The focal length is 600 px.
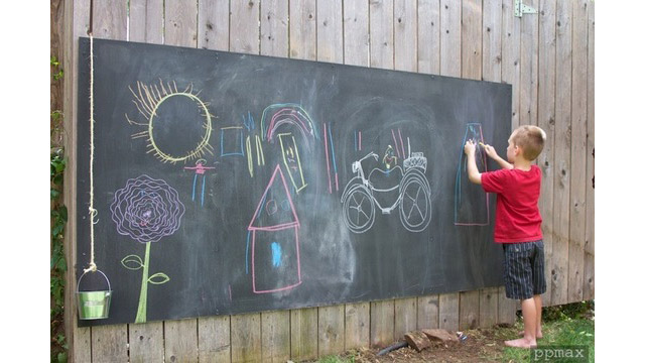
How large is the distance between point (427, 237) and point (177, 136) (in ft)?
6.49

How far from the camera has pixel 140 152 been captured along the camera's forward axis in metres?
3.34

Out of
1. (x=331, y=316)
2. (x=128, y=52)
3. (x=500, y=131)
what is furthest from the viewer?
(x=500, y=131)

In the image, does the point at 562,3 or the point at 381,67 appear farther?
the point at 562,3

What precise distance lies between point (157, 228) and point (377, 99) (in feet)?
5.75

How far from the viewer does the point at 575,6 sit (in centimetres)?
539

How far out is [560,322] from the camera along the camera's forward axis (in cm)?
520

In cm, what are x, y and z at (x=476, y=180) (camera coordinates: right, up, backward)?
(112, 0, -434)

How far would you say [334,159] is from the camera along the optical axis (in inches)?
156

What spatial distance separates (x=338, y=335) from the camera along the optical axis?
13.2 ft

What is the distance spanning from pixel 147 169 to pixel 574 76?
3.92 m

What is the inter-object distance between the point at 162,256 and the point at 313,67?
5.05ft

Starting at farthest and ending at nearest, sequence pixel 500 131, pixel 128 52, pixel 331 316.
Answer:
pixel 500 131, pixel 331 316, pixel 128 52

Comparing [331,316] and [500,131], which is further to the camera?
[500,131]

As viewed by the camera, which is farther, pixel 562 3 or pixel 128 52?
pixel 562 3

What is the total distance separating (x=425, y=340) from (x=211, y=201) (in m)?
1.85

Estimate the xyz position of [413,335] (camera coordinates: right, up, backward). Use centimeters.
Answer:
(65, -109, -423)

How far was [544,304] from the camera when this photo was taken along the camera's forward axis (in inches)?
202

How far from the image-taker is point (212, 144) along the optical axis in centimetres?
353

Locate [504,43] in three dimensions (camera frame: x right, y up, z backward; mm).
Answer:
(1485, 1123, -4859)

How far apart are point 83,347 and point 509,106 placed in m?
3.57

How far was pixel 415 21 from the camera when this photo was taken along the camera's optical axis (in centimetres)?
439

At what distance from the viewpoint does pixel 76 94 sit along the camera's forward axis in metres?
3.21
